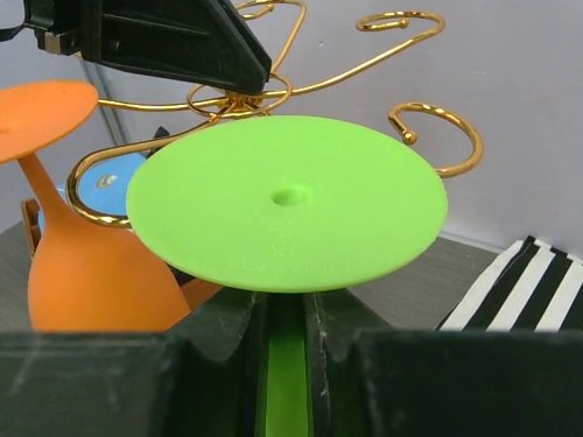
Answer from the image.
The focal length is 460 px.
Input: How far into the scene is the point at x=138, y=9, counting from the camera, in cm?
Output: 20.9 cm
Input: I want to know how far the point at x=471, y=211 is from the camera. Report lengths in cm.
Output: 59.2 cm
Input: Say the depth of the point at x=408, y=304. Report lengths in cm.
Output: 52.1 cm
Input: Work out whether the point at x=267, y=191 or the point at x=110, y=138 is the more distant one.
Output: the point at x=110, y=138
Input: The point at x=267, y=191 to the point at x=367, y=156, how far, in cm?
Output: 3.1 cm
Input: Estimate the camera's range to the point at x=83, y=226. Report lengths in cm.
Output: 23.6 cm
